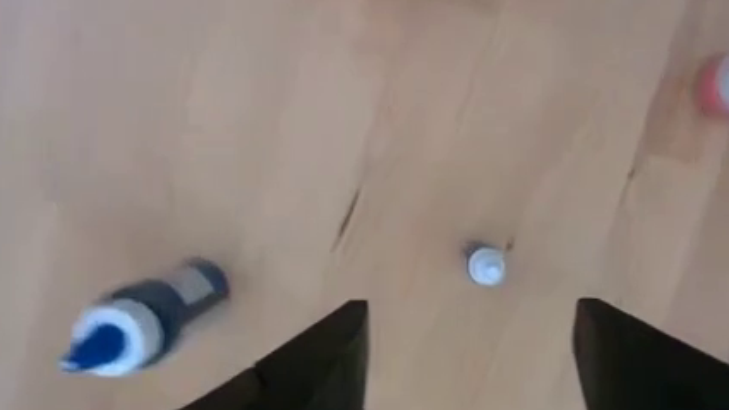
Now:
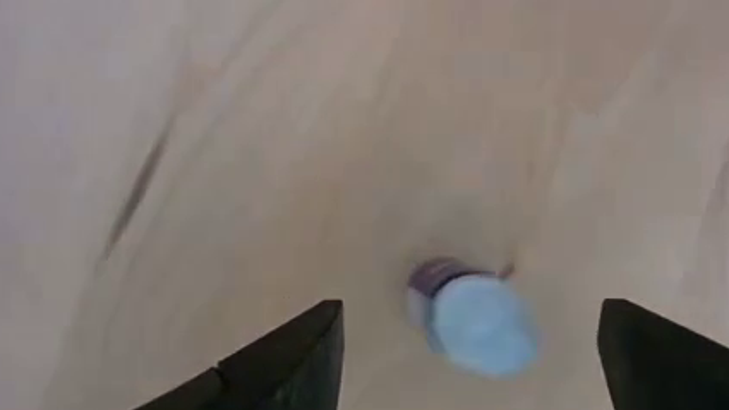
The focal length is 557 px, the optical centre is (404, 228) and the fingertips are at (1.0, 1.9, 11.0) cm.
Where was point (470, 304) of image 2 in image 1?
[480, 259]
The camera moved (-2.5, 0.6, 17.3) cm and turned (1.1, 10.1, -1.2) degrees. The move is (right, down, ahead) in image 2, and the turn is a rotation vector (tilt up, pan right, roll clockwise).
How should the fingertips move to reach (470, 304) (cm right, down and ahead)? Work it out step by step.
In image 1: (480, 259)
Lens distortion: small
With the camera's turn undone = (480, 259) rotated by (-1.1, -10.1, 1.2) degrees = (381, 270)
Shift in x = 381 - 470 = -89 px
Pixels from centre = 381 - 404 = -23 px
Depth = (focal length * move right - pixels from centre * move ahead) / shift = (557 * (-2.5) - (-23) * 17.3) / (-89) = (-1392.5 - (-397.9)) / (-89) = -994.6 / (-89) = 11.2 cm
Right of the camera = (x - centre x) * depth / focal length = (470 - 404) * 11.2 / 557 = 1.3 cm
Down from the camera = (y - centre y) * depth / focal length = (304 - 228) * 11.2 / 557 = 1.5 cm
Offset = (right, down, depth) - fingertips = (1.3, 1.5, 11.2) - (1.0, 1.9, 11.0) = (0.3, -0.4, 0.2) cm
Is that point where the fingertips would close? yes
